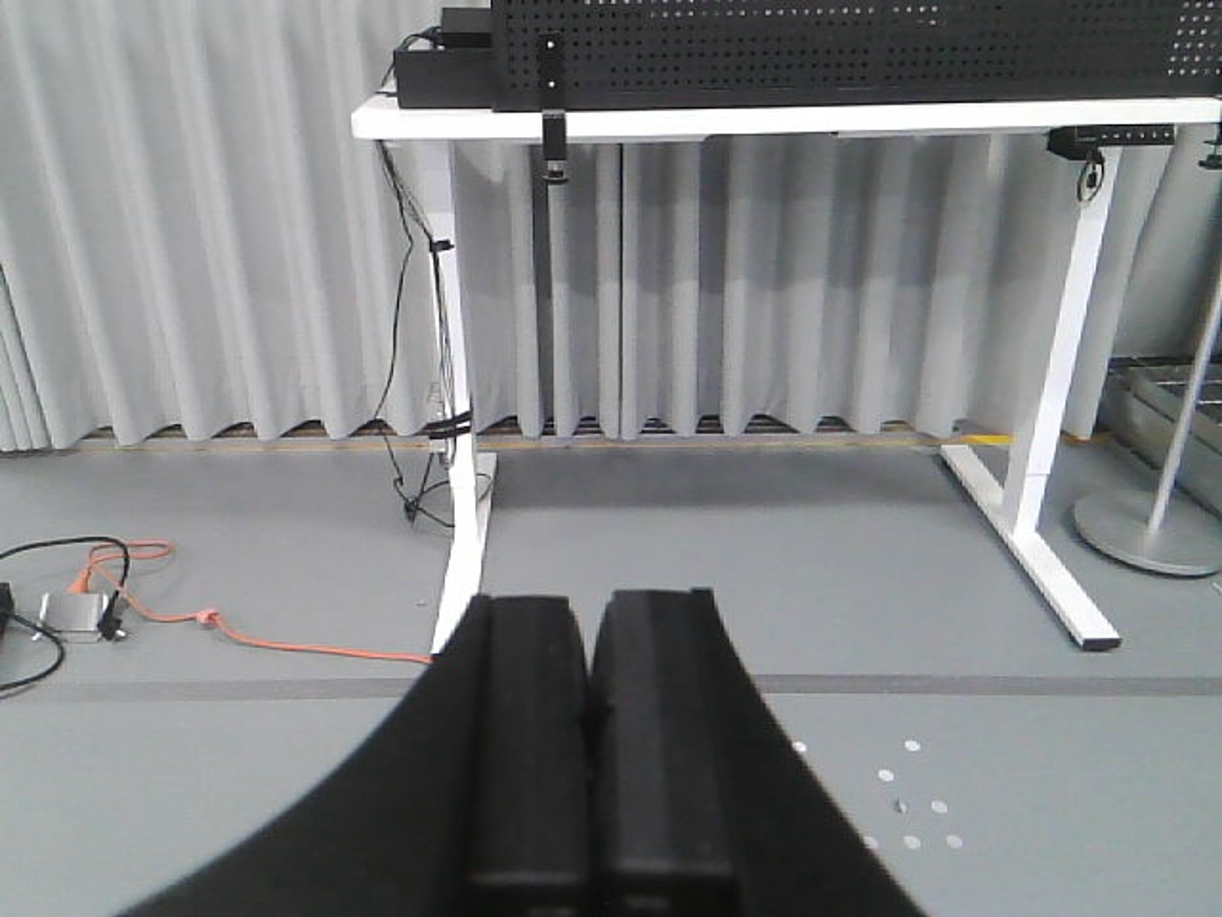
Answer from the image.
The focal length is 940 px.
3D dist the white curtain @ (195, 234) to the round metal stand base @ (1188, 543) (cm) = 206.6
